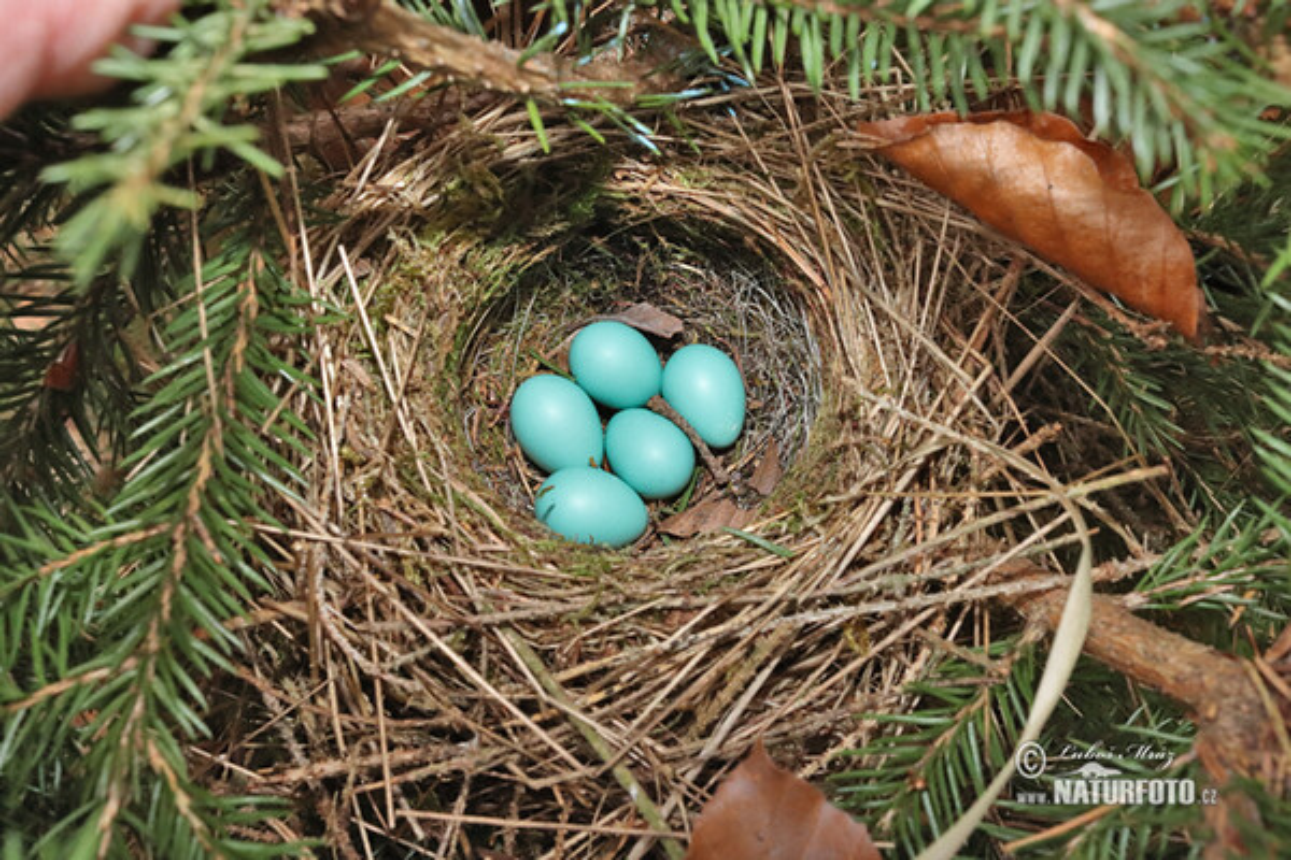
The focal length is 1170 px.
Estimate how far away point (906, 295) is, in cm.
19.1
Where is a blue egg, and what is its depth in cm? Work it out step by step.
Location: (590, 508)
Opposite edges: (538, 493), (648, 521)
Size in the image = √((648 - 538)² + (521 - 493)²) = 114 px
Physical size ≈ 2.1 cm
Depth = focal length · physical size / size in the image = 1170 · 2.1 / 114 = 21.6 cm
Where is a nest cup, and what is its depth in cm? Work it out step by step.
Location: (674, 289)
Opposite edges: (463, 362), (816, 345)
Size in the image = √((816 - 463)² + (362 - 345)²) = 353 px
Physical size ≈ 7.1 cm
Depth = focal length · physical size / size in the image = 1170 · 7.1 / 353 = 23.5 cm
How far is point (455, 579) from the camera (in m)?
0.19
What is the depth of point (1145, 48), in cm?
11.7
